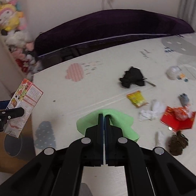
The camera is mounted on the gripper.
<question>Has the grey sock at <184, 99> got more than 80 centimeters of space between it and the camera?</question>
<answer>No.</answer>
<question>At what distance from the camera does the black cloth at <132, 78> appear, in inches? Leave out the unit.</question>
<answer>19.4</answer>
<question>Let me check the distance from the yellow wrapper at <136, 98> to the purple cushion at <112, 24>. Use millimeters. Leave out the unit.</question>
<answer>548</answer>
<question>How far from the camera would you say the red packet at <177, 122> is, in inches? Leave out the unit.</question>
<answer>15.8</answer>
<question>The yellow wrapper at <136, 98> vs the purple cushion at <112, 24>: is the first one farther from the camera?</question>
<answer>No.</answer>
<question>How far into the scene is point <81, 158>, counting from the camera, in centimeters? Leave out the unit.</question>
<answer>7.1</answer>
